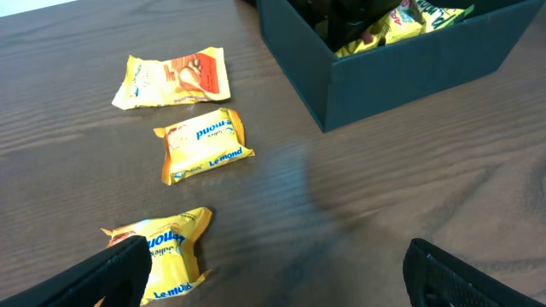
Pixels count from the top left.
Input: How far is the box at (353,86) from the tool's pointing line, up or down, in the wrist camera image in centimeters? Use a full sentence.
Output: Looking through the wrist camera, the vertical separation between the gripper's forward line and the box is 2.3 cm up.
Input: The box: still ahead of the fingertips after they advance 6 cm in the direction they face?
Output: Yes.
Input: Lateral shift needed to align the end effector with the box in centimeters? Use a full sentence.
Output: The lateral offset of the box from the gripper fingertips is 6.4 cm to the right.
